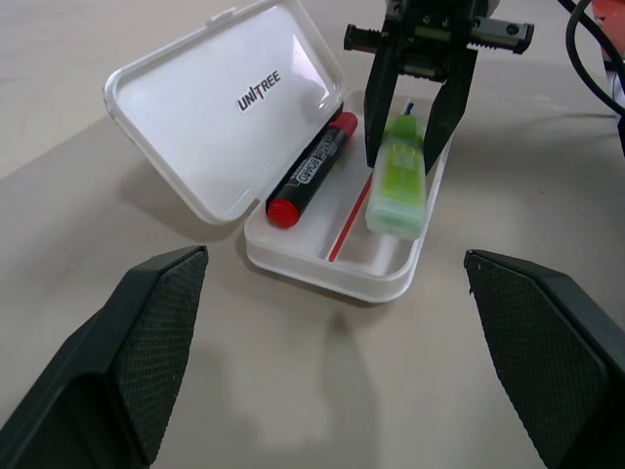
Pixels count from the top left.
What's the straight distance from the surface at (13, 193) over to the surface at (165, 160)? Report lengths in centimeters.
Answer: Estimated: 14.4 cm.
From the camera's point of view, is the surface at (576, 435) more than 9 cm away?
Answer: No
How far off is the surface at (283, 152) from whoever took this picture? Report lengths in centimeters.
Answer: That's 24.6 cm.
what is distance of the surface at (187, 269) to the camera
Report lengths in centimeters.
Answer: It's about 8.9 cm away.
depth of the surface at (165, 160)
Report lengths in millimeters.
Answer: About 174 mm from the camera.
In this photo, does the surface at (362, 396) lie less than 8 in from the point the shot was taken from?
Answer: Yes
